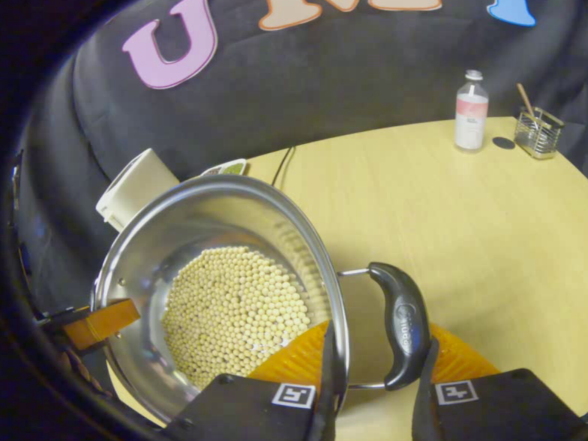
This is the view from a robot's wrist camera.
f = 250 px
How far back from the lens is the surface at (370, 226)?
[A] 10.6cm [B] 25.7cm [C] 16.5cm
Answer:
[B]
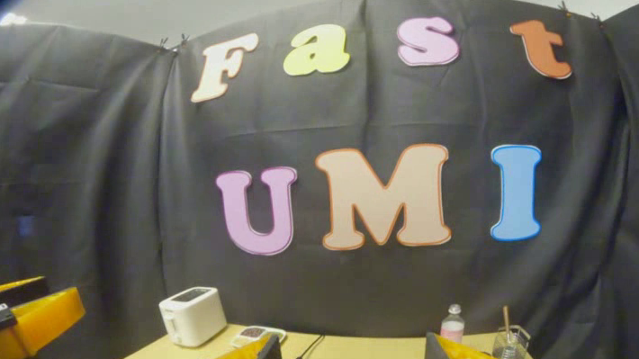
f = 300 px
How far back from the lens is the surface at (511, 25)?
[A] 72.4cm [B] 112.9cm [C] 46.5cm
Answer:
[A]
